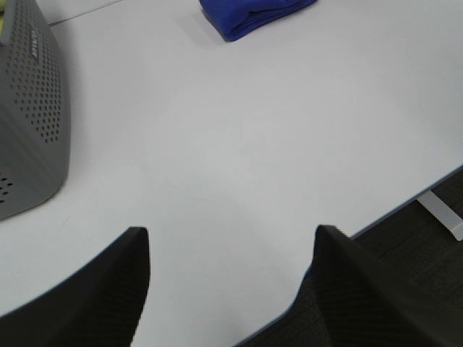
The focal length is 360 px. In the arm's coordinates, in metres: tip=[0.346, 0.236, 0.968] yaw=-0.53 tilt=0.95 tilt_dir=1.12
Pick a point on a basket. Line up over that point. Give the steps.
Basket: at (29, 123)
Spot straight below the gripper: (249, 341)
Error right in the picture ~ -0.216 m
Error up in the picture ~ 0.189 m
Picture right, in the arm's axes = (cos(yaw), sin(yaw)) = (cos(-0.53), sin(-0.53)) = (0.863, -0.506)
Picture up, in the arm's axes = (-sin(yaw), cos(yaw)) = (0.506, 0.863)
Move = error right * picture right + error up * picture up = -0.216 * (0.863, -0.506) + 0.189 * (0.506, 0.863) = (-0.091, 0.272) m
Goal = tip + move = (0.346, 0.236) + (-0.091, 0.272) = (0.255, 0.508) m
Distance to move = sqrt((-0.091)**2 + 0.272**2) = 0.287 m
Lined up before moving (within 0.02 m)? 0.287 >= 0.02, so no
